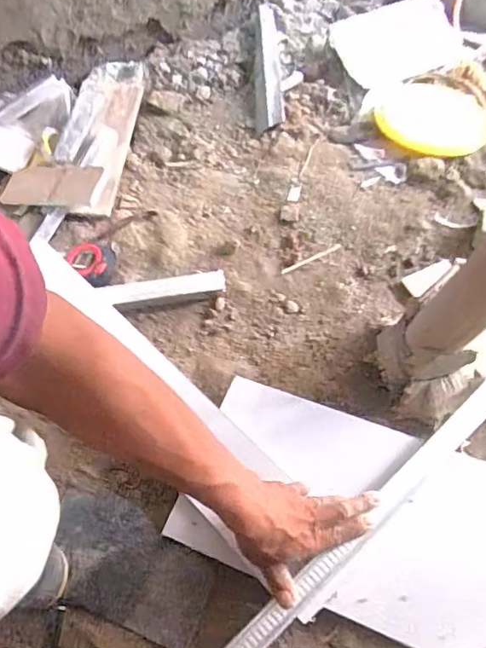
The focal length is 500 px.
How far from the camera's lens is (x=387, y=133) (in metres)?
0.989

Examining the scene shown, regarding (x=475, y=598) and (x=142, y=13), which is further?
(x=142, y=13)

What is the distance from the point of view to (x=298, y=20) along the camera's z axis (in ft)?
4.022

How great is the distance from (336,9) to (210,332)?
93.3 cm

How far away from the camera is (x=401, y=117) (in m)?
1.023

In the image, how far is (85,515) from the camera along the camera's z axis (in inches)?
21.68

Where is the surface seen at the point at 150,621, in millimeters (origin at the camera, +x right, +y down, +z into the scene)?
(-99, 318, 486)

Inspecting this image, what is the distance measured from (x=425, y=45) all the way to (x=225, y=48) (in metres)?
0.414

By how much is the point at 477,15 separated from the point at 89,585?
1.336m

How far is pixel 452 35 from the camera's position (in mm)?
1214

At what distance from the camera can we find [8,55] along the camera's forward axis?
102.7 centimetres

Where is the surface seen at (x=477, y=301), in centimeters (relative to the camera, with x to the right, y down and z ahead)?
(23.2, -1.7, 53.0)

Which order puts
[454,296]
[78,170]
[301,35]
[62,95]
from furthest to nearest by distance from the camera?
[301,35], [62,95], [78,170], [454,296]

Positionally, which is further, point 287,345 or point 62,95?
point 62,95

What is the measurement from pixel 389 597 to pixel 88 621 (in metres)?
0.321

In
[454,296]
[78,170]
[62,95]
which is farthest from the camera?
[62,95]

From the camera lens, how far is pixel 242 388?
632 millimetres

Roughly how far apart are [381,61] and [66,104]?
2.163ft

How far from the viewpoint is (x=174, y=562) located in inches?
20.40

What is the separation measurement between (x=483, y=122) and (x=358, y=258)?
0.422 metres

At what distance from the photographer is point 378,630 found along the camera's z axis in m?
0.478

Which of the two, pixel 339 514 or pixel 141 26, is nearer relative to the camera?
pixel 339 514

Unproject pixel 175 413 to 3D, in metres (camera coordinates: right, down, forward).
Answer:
(-0.047, 0.063, 0.336)
